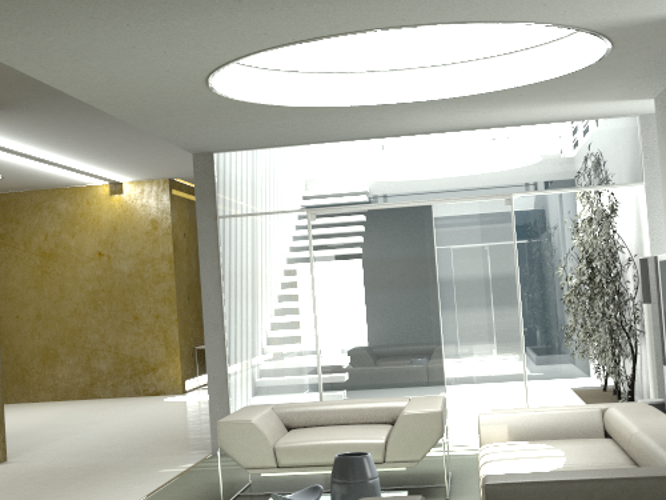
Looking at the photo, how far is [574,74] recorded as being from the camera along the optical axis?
7944mm

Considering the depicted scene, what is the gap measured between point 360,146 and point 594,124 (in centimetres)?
201

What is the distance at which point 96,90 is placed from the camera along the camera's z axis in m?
7.21

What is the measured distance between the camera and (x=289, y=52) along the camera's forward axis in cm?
787

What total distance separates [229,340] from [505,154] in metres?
2.92

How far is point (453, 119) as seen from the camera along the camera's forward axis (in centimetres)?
965

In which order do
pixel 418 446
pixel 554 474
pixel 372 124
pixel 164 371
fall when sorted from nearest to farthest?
pixel 554 474
pixel 418 446
pixel 372 124
pixel 164 371

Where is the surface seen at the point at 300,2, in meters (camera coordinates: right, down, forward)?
(-0.15, -1.14, 5.45)

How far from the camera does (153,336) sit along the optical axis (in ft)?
58.7

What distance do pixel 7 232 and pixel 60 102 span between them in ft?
25.9

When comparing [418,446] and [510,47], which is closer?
[418,446]

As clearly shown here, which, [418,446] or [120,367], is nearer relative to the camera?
[418,446]

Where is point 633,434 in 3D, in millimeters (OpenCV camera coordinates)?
(1485, 911, 5941)

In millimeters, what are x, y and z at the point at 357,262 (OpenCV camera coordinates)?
(212, 105, 10372)

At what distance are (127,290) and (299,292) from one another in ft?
26.4

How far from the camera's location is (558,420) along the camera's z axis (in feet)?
23.2

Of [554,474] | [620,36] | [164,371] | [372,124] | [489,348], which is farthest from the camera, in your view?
[164,371]

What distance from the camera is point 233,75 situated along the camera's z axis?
7.82 m

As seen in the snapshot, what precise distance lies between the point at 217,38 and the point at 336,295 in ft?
15.2

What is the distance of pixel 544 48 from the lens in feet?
26.3

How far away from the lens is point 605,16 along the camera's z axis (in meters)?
6.26

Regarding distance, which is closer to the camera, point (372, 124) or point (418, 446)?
point (418, 446)

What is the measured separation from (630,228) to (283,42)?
588cm
